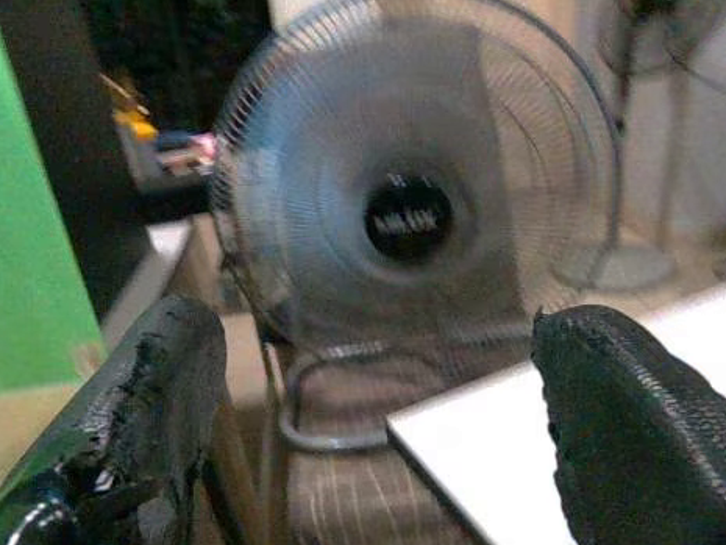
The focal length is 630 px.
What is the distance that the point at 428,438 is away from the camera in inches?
13.76

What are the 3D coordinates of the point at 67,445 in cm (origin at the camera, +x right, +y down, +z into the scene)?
(-2.9, 1.7, 6.1)

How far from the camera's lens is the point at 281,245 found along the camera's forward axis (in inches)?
26.86

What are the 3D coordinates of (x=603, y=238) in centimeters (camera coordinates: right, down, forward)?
(24.4, -3.5, 65.5)

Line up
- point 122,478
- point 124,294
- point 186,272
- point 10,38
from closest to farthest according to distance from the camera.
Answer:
1. point 122,478
2. point 10,38
3. point 124,294
4. point 186,272

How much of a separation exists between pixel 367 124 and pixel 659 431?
0.576 m

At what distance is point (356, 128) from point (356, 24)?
97 mm

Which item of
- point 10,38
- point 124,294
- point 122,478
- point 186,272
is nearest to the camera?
point 122,478

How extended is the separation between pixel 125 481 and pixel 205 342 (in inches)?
1.31

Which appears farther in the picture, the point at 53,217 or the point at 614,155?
the point at 614,155

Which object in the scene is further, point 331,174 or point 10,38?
point 331,174

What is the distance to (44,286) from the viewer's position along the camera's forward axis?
417 mm

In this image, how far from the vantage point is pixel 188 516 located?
0.249 ft

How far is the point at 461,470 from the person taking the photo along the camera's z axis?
1.063 ft

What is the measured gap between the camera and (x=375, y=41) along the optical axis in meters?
0.600

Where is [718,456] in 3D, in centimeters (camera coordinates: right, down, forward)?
(3.5, 1.8, 6.4)

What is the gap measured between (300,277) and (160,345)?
2.020 feet

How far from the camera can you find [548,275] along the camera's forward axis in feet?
2.215

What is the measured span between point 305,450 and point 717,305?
18.24 inches

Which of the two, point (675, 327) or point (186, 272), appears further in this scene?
point (186, 272)

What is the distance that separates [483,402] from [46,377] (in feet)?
1.008

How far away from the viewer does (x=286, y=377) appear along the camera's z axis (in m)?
0.837

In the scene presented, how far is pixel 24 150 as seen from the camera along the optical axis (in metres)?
0.377
